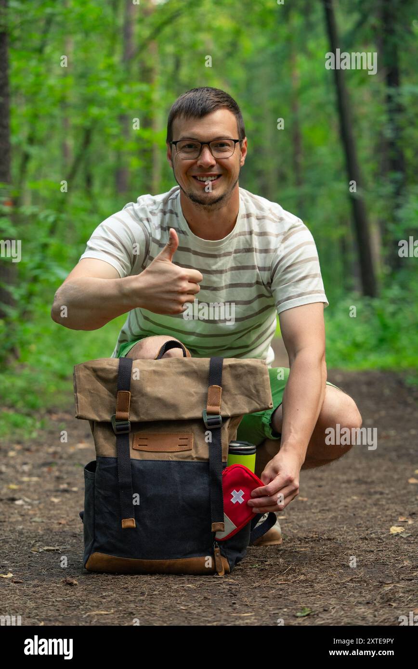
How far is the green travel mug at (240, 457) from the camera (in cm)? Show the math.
Opposite edges: (231, 441), (253, 472)
Physical size ≈ 13.5 cm
Size in pixels = sqrt((253 - 231)^2 + (472 - 441)^2) = 38 px
Focal length ≈ 710 px
Depth = focal length * physical size / size in pixels = 710 * 13.5 / 38 = 252.2 cm
